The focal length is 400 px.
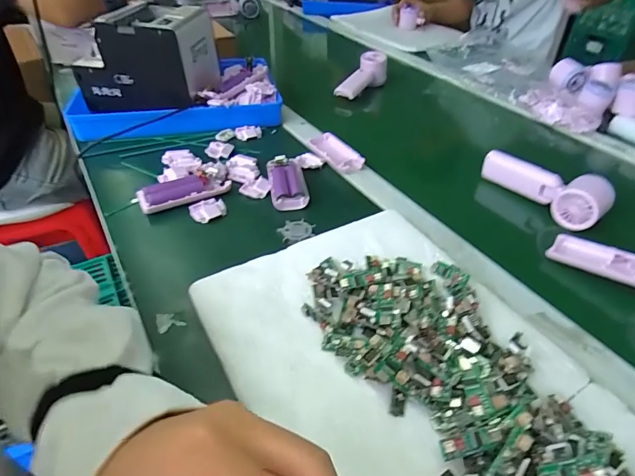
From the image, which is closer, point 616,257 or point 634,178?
point 616,257

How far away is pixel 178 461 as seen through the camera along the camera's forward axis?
0.590 ft

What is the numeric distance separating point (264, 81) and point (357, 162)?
245mm

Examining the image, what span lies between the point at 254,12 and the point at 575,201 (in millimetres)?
1152

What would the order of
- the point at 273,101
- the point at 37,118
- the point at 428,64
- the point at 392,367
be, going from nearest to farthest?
the point at 392,367 → the point at 273,101 → the point at 37,118 → the point at 428,64

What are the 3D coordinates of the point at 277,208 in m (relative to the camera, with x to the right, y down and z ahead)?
(-0.048, -0.036, 0.501)

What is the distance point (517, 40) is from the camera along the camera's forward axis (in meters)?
1.169

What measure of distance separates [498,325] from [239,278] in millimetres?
248

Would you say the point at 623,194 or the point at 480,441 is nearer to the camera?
the point at 480,441

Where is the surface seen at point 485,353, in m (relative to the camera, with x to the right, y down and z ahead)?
(0.136, 0.093, 0.312)

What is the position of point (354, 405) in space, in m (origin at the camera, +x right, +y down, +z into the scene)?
(0.028, 0.125, 0.299)

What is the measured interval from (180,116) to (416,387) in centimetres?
53.3

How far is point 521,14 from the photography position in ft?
3.675

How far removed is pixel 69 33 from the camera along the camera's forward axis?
2.788ft

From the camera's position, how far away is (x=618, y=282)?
1.289 ft

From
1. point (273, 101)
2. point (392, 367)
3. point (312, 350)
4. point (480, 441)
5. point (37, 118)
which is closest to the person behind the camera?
point (480, 441)

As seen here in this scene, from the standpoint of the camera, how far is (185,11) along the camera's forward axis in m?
0.604

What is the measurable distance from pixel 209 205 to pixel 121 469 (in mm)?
346

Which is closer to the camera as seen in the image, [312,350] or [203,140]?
[312,350]

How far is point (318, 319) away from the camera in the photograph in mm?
354

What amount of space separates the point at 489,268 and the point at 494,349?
12.2cm

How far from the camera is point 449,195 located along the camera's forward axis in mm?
1696

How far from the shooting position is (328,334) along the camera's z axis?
0.342 meters
